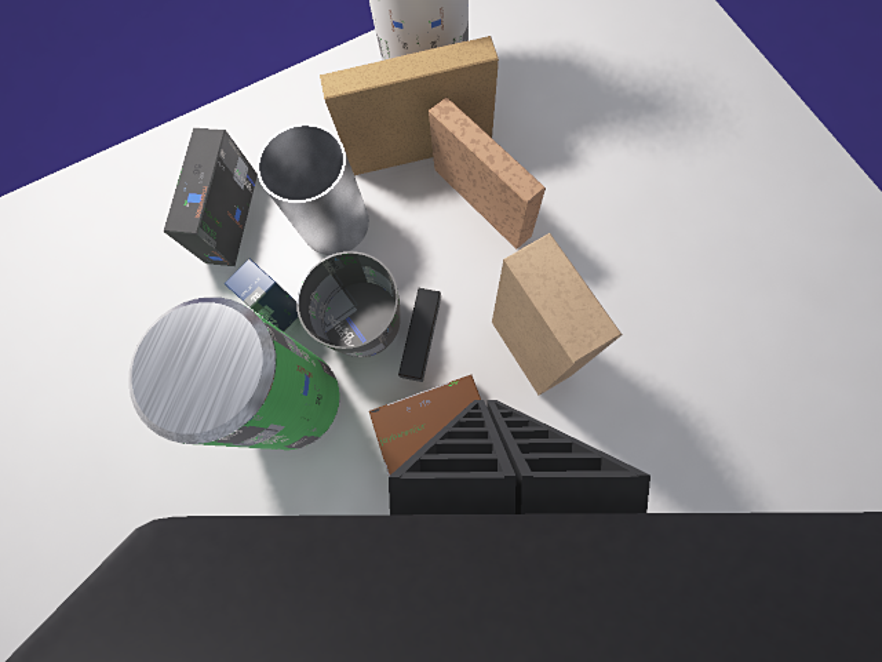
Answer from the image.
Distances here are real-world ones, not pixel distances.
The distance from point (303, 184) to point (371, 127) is 0.063 m.
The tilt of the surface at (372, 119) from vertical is 0 degrees.
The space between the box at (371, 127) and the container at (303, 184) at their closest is 0.014 m.
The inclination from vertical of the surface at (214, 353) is 90 degrees.
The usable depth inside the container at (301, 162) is 0.074 m.
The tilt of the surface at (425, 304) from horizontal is 0 degrees.
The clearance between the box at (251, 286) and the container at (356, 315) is 0.011 m.
